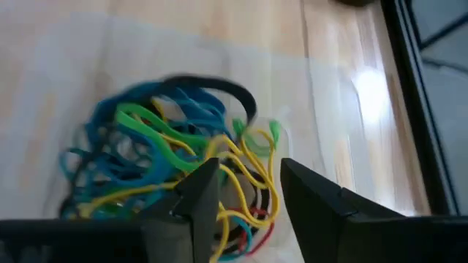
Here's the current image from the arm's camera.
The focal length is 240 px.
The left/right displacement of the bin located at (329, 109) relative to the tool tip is 4 inches to the right.
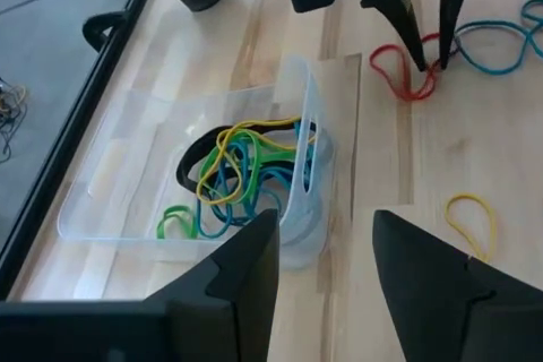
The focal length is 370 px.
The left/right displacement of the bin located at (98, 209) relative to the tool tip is 9 inches to the left.
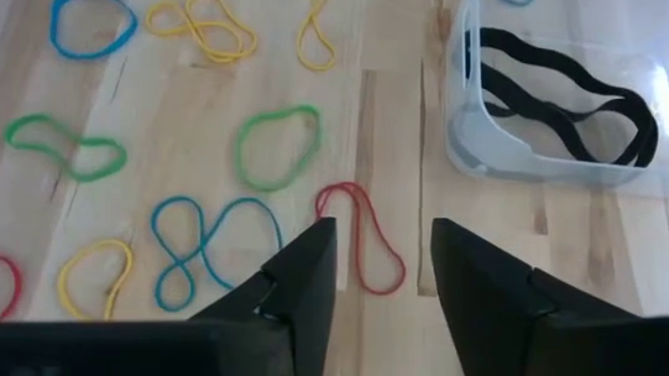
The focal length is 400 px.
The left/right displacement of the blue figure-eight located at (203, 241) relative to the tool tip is 4 inches to the left.
